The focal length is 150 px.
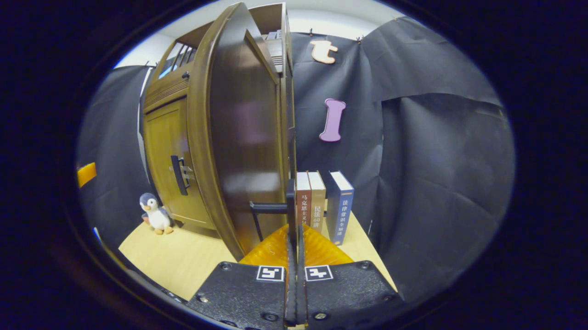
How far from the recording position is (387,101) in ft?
2.315

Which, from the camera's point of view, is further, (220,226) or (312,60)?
(312,60)

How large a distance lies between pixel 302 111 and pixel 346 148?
0.409 metres

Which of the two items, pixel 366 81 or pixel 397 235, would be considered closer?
pixel 397 235

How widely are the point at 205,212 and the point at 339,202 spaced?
45.0 cm

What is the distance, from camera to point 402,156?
26.08 inches

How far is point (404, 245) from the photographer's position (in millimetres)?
534

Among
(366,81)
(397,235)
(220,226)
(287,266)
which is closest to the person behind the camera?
(287,266)

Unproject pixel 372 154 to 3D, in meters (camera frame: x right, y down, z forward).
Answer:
(0.560, -0.117, 0.946)

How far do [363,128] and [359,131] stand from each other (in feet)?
0.133

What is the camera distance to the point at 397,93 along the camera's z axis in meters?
0.547

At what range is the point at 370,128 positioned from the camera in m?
0.897

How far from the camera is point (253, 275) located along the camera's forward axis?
2.14 inches

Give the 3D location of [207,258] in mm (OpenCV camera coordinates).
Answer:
(-331, 388, 378)

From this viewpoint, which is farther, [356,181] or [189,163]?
[356,181]

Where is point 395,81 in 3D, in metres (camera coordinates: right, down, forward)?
(0.559, -0.552, 0.528)

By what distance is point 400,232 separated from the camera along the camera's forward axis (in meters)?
0.609

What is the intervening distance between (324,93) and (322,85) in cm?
6.6

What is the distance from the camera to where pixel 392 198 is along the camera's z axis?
75.8cm

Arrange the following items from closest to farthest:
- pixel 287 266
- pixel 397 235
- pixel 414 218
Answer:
pixel 287 266, pixel 414 218, pixel 397 235

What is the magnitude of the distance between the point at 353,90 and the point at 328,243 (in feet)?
3.487

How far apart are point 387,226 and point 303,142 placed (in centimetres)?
85.7

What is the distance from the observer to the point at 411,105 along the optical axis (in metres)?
0.482
